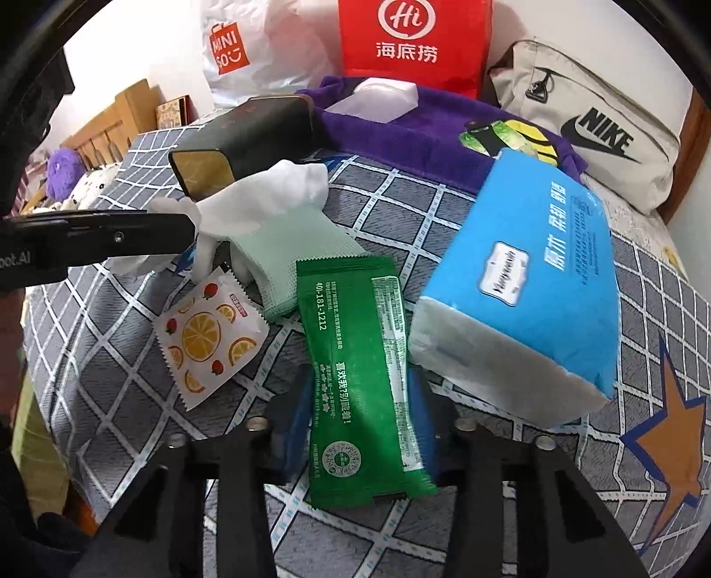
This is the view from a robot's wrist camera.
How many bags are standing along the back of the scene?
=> There are three bags standing along the back of the scene.
Measure the point at (450, 352) to the blue tissue pack at (525, 285), straight line.
=> roughly 3.8 cm
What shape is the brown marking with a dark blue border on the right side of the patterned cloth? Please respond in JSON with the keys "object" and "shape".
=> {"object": "brown marking with a dark blue border", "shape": "star"}
Along the viewing direction, how far away is the spot at (289, 249)?
=> The spot at (289, 249) sits about 15.0 cm away.
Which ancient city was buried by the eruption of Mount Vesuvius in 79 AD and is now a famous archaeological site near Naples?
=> Pompeii
checking depth order, the blue tissue pack at (525, 285) or the point at (555, 213) nearer the camera?
=> The blue tissue pack at (525, 285) is the nearer one.
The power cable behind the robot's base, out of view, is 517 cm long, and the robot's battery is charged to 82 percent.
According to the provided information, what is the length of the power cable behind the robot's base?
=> 517 cm
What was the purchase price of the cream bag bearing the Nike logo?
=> The photo cannot show its price.
What's the distance from my viewpoint to the green packet at (360, 369)?
=> 12.0 cm, roughly.
